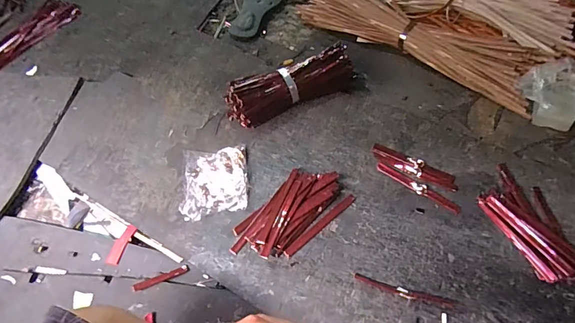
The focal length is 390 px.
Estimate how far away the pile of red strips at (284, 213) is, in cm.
63.7
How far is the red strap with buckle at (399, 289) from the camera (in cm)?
56.6
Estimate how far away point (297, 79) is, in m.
0.74
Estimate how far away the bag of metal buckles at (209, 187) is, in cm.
69.8
